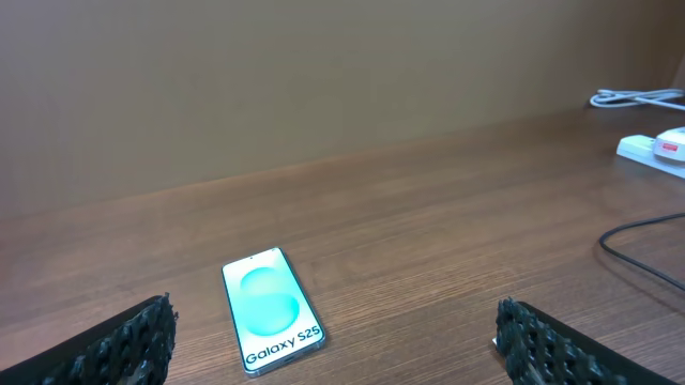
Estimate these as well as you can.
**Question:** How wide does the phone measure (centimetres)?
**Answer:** Around 6.8 cm.

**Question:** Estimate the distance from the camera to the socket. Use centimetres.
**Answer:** Around 50.5 cm.

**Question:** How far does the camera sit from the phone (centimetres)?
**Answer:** Around 32.0 cm.

